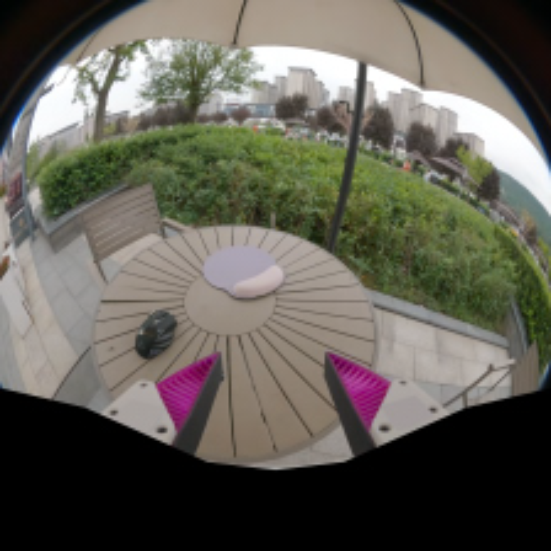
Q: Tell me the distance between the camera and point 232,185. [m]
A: Around 2.08m.
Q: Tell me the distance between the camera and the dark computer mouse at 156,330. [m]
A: Around 0.40m.
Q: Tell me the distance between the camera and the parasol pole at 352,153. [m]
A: Around 0.87m.
